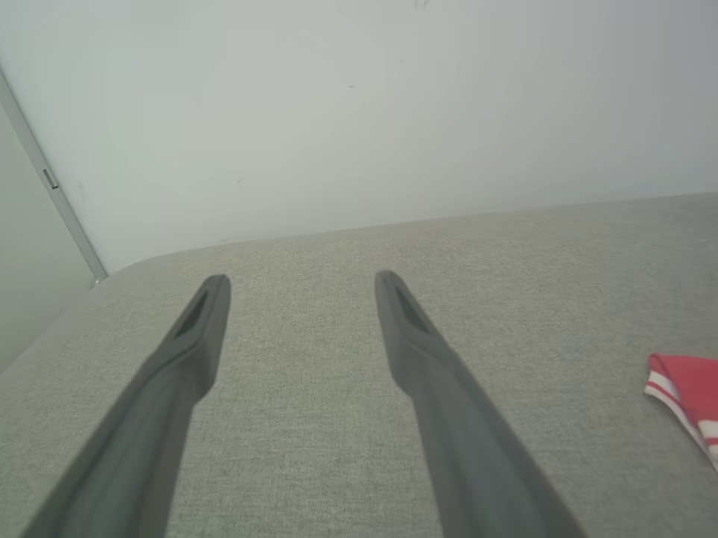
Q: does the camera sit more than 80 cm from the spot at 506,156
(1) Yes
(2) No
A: 2
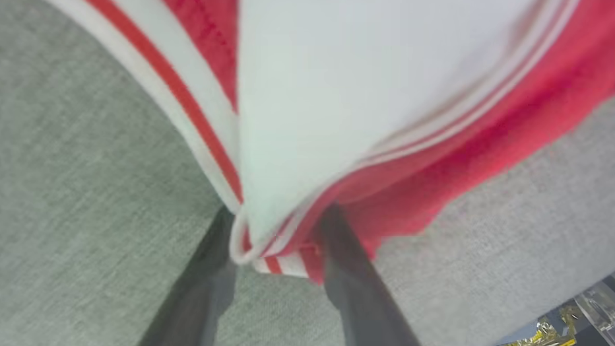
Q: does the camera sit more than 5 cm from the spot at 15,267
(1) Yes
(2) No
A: 1
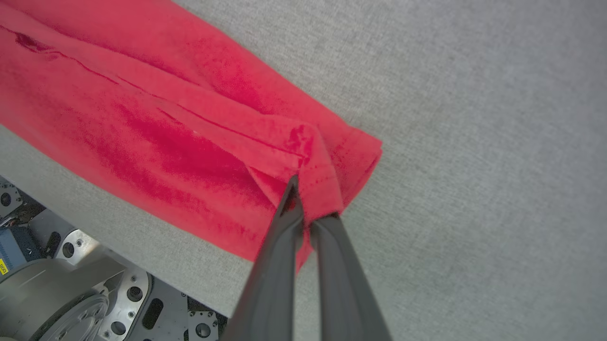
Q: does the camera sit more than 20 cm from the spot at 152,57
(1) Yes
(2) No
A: 2
